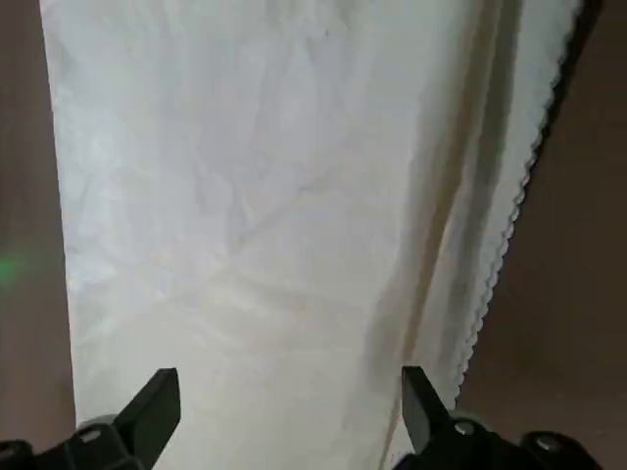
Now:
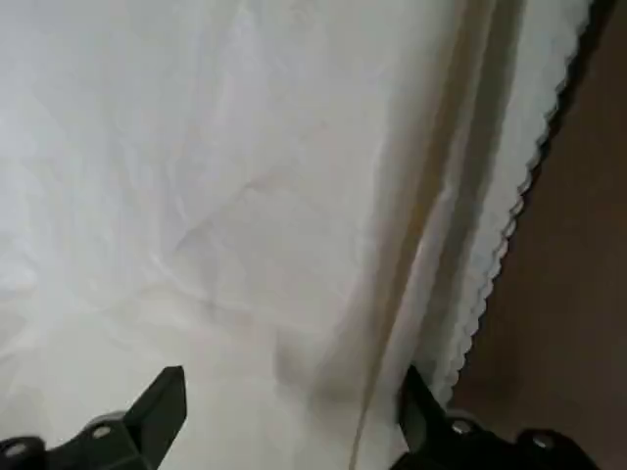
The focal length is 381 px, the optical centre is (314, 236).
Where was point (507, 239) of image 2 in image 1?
[513, 222]
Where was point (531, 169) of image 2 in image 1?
[529, 168]
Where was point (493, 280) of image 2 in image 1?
[503, 257]
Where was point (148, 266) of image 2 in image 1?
[215, 259]
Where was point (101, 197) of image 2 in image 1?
[176, 201]
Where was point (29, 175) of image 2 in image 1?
[114, 185]
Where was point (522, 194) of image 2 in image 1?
[523, 186]
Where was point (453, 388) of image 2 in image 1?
[475, 351]
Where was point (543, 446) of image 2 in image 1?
on the gripper
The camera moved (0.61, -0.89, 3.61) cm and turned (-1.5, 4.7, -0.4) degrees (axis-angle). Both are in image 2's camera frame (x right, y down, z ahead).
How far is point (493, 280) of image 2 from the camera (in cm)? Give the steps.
Same point in image 1: (503, 257)
Lens distortion: small
Corrected for the turn = (503, 257) rotated by (1.5, -4.7, 0.4) degrees = (465, 248)
Parallax in y = 248 - 280 = -32 px
Pixels from centre = 248 - 236 = 12 px
Depth = (focal length × move down - pixels from centre × move ahead) / parallax = (381 × (-0.89) - 12 × 3.61) / (-32) = (-339.09 - 43.32) / (-32) = -382.41 / (-32) = 12.0 cm
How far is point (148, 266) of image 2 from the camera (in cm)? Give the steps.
Same point in image 1: (215, 259)
Lens distortion: small
Corrected for the turn = (215, 259) rotated by (1.5, -4.7, 0.4) degrees = (181, 249)
Parallax in x = 181 - 148 = 33 px
Pixels from centre = 181 - 314 = -133 px
Depth = (focal length × move right - pixels from centre × move ahead) / parallax = (381 × 0.61 - (-133) × 3.61) / 33 = (232.41 - (-480.13)) / 33 = 712.54 / 33 = 21.6 cm
